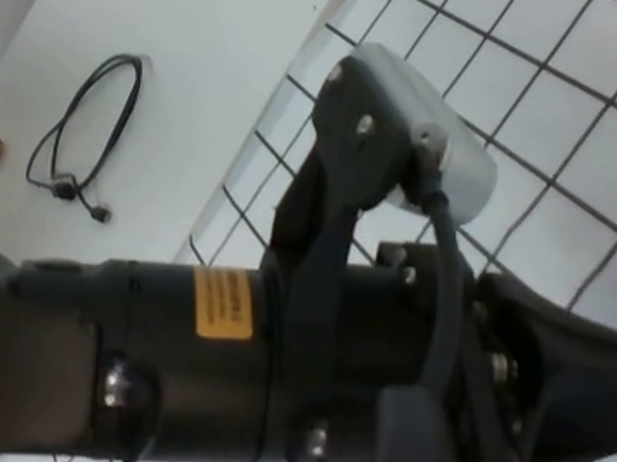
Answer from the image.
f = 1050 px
Q1. If I'm looking through this camera, how far away is pixel (205, 232) (centimetres)? Round it. Return JSON.
A1. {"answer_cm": 65}

Q2. Can you tell me whether pixel (437, 108) or pixel (132, 217) is closer to the camera? Return JSON.
A2. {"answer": "pixel (437, 108)"}

Q3. Pixel (427, 409) is how far from the camera (centimetres)? Round it. Return JSON.
A3. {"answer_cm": 11}

